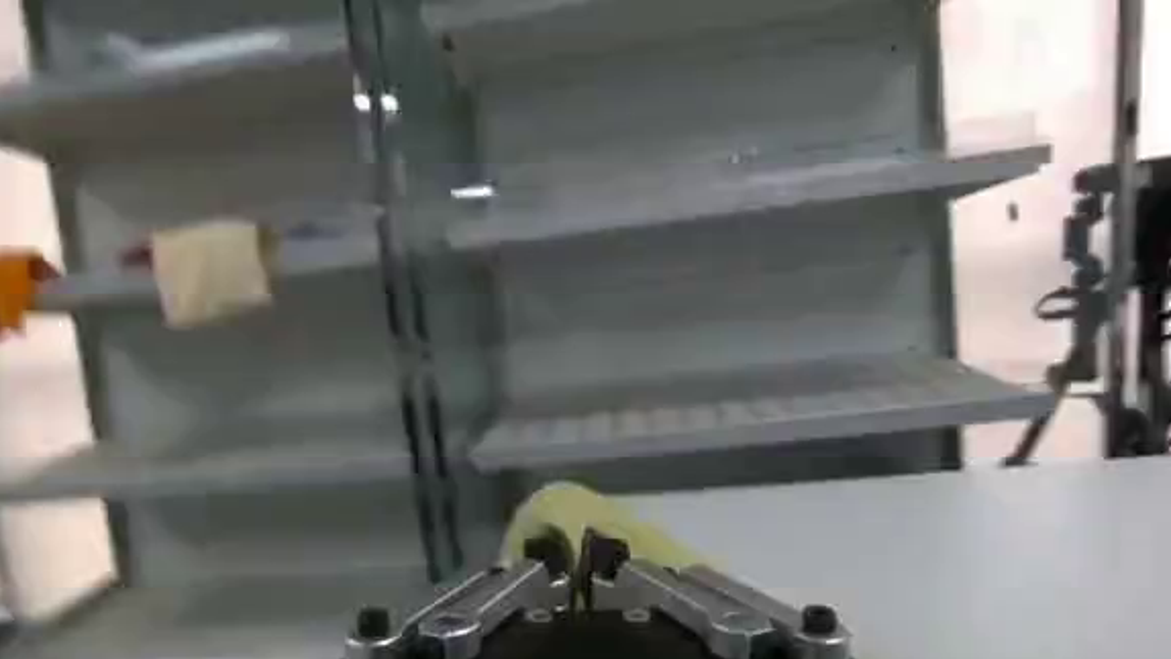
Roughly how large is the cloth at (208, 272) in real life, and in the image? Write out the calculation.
Physical size ≈ 18.5 cm
Edge pixels: (158, 283), (264, 260)
Apparent size = sqrt((264 - 158)^2 + (283 - 260)^2) = 108 px
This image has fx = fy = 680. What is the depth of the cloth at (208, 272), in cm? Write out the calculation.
Depth = focal length * physical size / apparent size = 680 * 18.5 / 108 = 116.5 cm
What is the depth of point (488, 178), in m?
1.412
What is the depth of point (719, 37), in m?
1.306
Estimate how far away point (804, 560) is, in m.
0.492
